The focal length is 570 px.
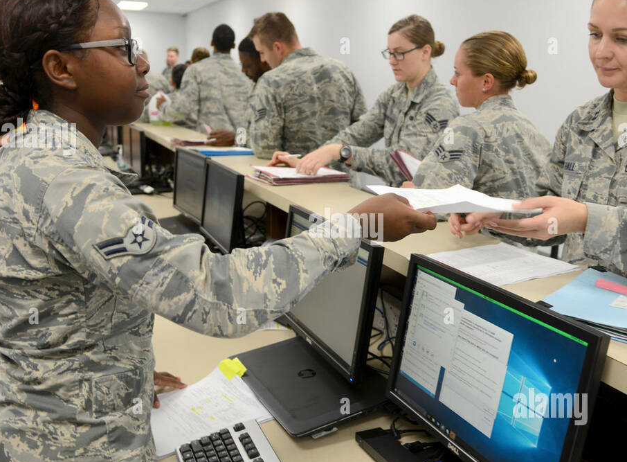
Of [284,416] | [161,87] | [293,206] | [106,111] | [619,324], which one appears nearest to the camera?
[619,324]

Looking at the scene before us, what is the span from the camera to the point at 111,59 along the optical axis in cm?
90

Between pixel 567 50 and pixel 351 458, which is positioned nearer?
pixel 351 458

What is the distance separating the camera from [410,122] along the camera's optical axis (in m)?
2.45

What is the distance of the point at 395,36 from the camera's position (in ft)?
8.17

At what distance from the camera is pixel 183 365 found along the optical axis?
1.51 m

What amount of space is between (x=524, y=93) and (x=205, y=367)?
3731 mm

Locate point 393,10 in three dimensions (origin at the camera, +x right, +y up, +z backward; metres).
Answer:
(0.82, 2.23, -5.90)

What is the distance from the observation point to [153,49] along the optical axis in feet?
46.1

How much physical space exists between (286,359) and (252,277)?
67 cm

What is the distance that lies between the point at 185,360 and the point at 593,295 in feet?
3.43

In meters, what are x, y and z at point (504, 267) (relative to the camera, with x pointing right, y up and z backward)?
(0.36, -0.07, -1.06)

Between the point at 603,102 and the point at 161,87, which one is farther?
the point at 161,87

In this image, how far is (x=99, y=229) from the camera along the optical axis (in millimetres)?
752

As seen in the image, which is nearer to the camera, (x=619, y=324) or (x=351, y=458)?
(x=619, y=324)

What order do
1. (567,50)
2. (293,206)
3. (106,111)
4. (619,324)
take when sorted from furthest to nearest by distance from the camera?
(567,50)
(293,206)
(106,111)
(619,324)

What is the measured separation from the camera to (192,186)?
2712 millimetres

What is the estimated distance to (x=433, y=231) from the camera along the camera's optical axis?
1.34m

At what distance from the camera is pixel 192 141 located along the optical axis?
3323 millimetres

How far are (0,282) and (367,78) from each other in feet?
19.5

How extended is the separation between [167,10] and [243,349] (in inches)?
524

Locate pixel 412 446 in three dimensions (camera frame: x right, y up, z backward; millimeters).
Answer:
(189, -411, -1067)

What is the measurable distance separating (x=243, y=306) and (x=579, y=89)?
3.75 meters
